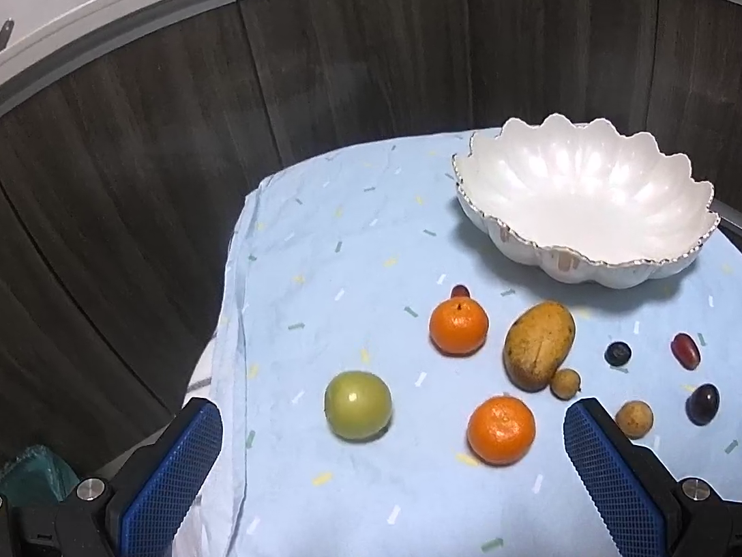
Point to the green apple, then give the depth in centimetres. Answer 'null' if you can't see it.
(359, 405), 26.1 cm
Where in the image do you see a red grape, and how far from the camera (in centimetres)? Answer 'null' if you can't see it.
(686, 351), 27.7 cm
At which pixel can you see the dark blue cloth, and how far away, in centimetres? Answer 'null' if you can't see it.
null
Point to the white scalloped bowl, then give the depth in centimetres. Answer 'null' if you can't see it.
(586, 207), 43.7 cm
